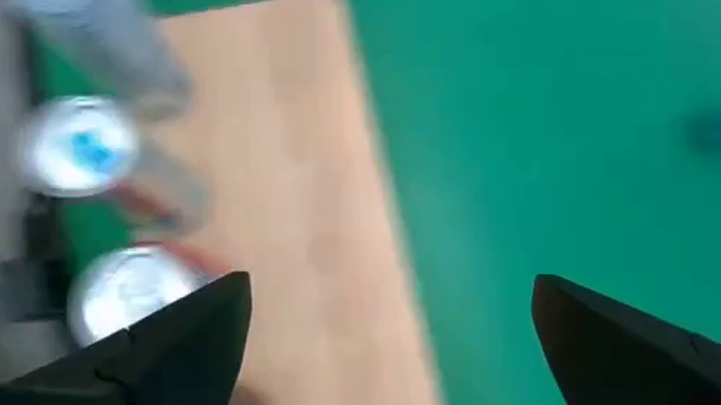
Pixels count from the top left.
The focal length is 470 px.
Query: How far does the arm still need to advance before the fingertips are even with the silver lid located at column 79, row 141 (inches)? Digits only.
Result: 5.2
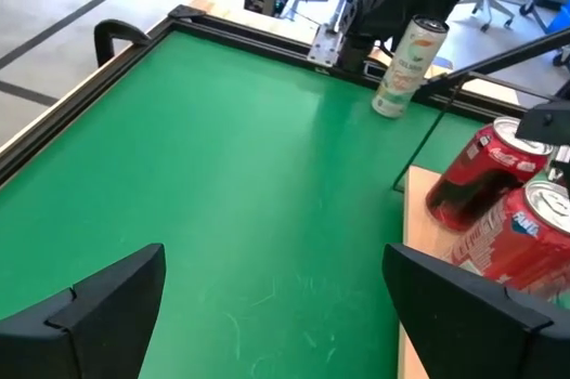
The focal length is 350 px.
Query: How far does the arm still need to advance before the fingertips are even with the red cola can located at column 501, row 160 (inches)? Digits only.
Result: 8.8
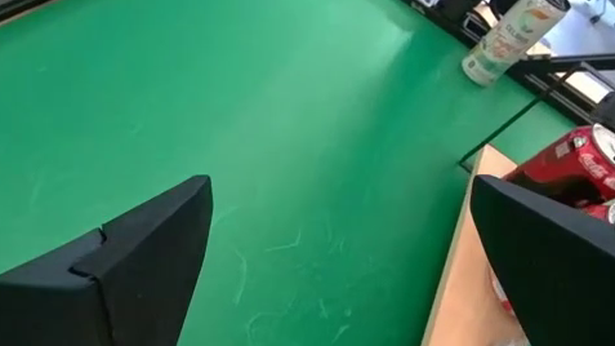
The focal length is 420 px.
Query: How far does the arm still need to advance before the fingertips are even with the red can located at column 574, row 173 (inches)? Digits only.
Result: 8.7
